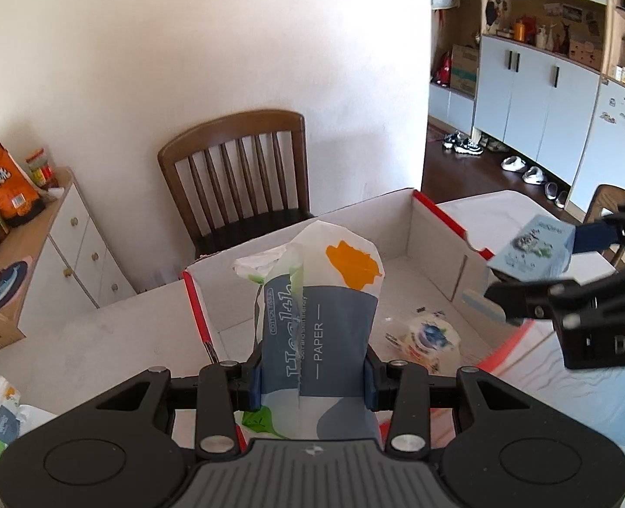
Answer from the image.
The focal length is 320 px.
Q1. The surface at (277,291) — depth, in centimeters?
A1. 12.1

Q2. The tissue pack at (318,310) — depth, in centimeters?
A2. 12.2

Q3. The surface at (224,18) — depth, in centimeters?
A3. 70.9

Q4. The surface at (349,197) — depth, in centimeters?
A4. 128.6

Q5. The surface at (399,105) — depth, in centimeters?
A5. 110.0

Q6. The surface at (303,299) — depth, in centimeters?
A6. 12.2

